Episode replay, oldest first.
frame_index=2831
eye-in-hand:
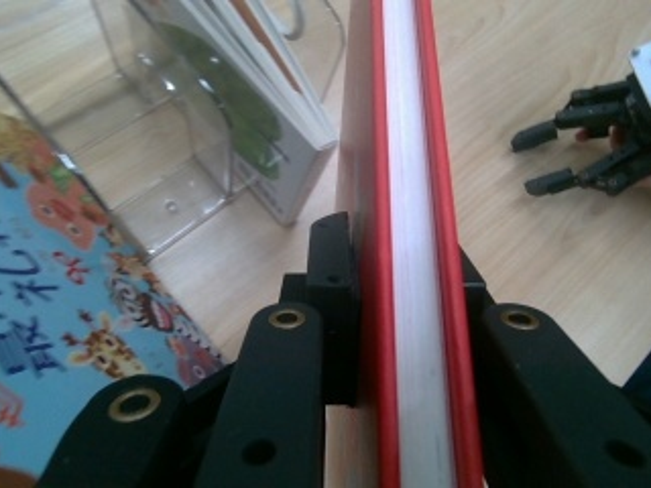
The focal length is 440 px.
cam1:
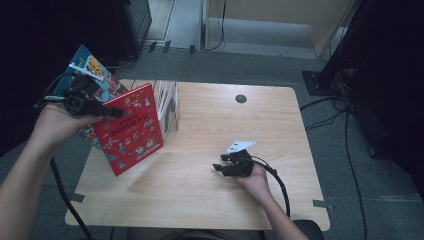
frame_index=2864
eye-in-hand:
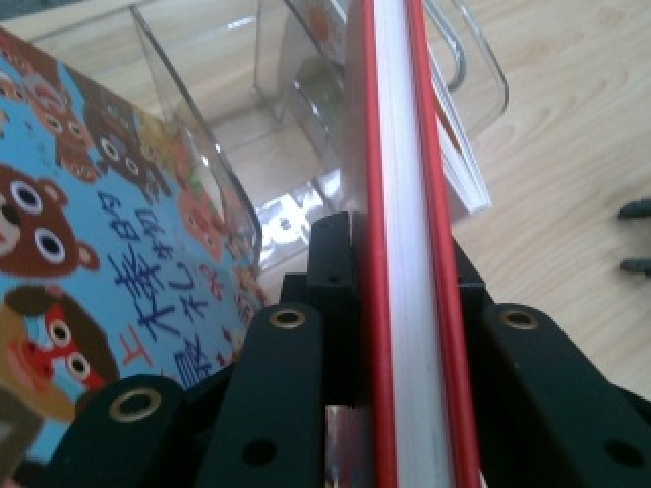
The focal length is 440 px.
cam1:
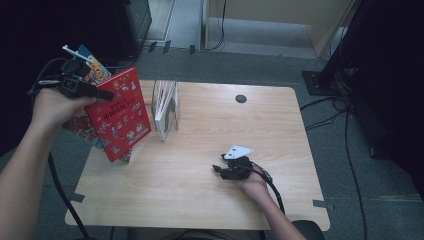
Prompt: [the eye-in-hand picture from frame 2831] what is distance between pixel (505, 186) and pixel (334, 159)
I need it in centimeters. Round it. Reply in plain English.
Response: It's about 17 centimetres.

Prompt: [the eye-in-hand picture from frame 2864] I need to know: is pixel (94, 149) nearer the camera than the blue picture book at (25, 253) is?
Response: no

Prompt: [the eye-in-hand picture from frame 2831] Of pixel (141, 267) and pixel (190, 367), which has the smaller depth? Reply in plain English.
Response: Closer: pixel (190, 367)

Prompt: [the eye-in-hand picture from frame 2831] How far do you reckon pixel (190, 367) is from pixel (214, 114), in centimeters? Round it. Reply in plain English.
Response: About 15 centimetres, straight-line.

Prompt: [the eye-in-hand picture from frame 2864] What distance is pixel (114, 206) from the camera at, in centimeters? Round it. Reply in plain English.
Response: Around 19 centimetres.

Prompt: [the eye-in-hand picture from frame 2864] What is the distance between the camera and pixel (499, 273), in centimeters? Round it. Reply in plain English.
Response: 38 centimetres or so.

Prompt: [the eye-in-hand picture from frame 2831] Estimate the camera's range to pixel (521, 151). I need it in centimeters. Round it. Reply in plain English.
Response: Pixel (521, 151) sits about 43 centimetres away.

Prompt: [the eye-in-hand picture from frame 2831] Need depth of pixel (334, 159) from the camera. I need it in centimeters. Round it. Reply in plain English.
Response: It's about 38 centimetres away.

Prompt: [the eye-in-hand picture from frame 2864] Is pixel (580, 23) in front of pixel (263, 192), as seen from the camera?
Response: no

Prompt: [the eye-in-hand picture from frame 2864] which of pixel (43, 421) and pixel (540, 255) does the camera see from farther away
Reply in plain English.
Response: Pixel (540, 255) is further away.

